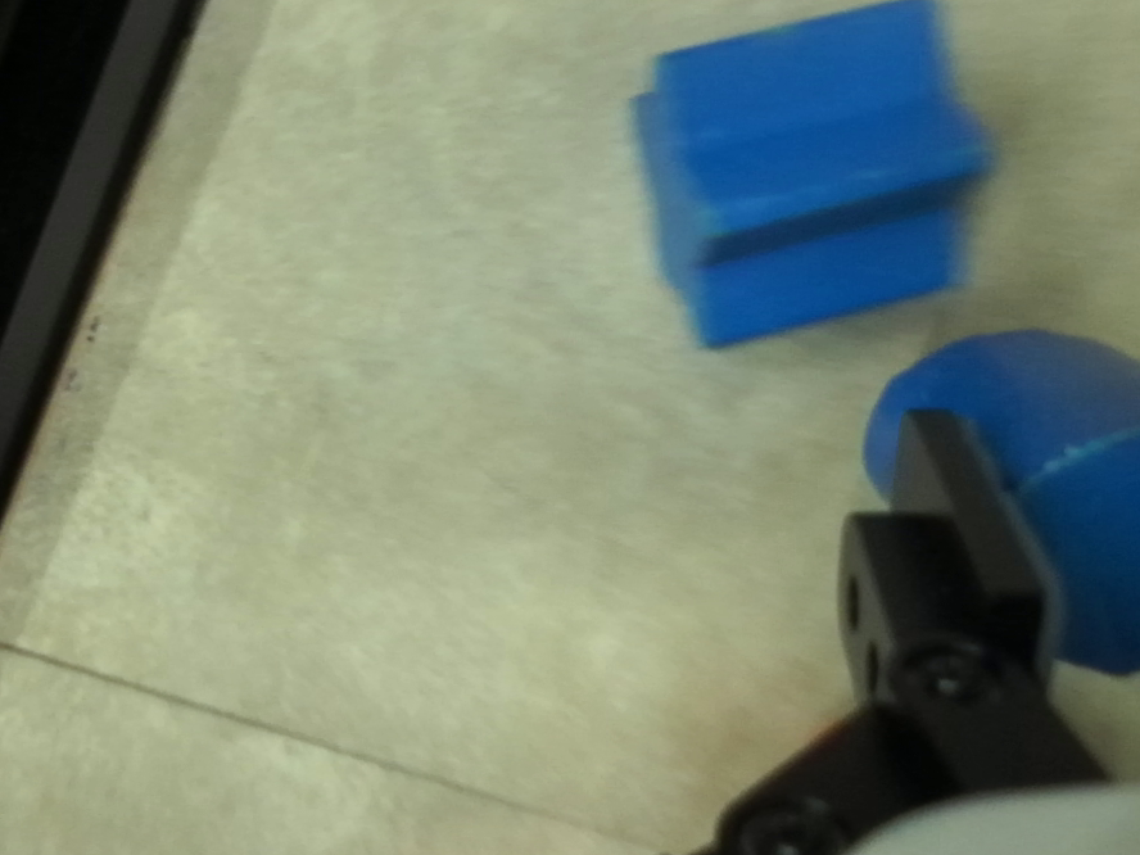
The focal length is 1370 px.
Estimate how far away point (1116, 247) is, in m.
0.235
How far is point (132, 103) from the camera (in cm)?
19.8
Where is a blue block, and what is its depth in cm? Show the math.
Position in the image: (815, 150)
Opposite edges: (782, 27), (849, 312)
Apparent size = √((849 - 782)² + (312 - 27)²) = 293 px
Real size ≈ 4.1 cm
Distance from the camera = focal length × real size / apparent size = 1370 × 4.1 / 293 = 19.2 cm
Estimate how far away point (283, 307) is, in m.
0.211
